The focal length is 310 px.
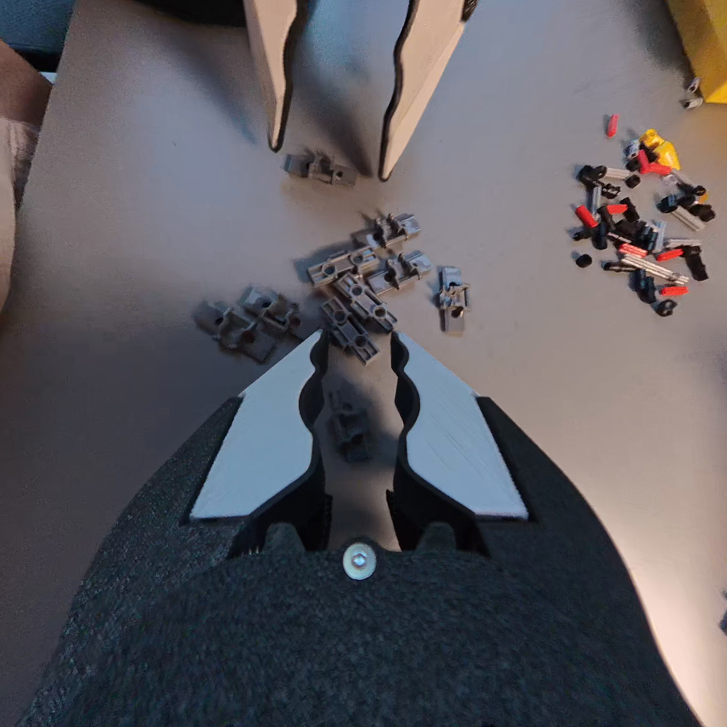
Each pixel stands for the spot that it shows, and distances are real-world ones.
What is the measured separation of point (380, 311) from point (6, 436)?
0.172 m

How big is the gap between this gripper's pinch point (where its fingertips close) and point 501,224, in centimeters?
11.3

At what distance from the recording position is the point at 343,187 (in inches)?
6.90

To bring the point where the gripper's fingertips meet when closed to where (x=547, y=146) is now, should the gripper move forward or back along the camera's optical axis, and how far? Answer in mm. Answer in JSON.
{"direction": "forward", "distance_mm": 49}

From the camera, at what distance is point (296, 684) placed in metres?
0.039

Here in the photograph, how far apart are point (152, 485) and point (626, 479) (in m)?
0.212

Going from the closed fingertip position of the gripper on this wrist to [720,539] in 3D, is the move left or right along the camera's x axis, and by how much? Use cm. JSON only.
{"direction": "right", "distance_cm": 19.0}

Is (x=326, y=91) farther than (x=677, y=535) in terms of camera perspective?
Yes

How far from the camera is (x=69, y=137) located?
0.159 m

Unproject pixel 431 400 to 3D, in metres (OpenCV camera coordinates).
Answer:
(0.021, 0.011, 0.093)

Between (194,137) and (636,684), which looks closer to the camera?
(636,684)

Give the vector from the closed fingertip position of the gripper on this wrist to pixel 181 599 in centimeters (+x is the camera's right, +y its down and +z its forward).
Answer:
(-2.8, 5.1, -10.6)

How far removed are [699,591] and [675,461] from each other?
6.4 cm

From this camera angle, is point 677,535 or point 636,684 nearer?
point 636,684

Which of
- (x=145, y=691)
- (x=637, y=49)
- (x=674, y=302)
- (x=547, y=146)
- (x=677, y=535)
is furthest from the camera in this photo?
(x=637, y=49)

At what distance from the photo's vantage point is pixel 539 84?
0.696ft

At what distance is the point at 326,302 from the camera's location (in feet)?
0.506

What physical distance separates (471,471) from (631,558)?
15.6 centimetres

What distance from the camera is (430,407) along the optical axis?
90mm

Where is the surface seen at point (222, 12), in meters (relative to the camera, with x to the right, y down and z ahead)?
(-0.082, -0.204, 0.177)

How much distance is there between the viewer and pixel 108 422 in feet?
0.442

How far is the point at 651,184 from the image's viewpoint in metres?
0.208

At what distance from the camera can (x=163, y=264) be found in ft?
0.500

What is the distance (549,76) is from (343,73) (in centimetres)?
14.6

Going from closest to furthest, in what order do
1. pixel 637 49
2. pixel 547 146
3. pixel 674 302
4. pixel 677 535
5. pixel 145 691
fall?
1. pixel 145 691
2. pixel 677 535
3. pixel 674 302
4. pixel 547 146
5. pixel 637 49

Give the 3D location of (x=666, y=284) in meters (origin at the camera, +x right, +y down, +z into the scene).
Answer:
(0.191, -0.050, 0.192)

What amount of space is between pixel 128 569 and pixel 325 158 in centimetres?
19.6
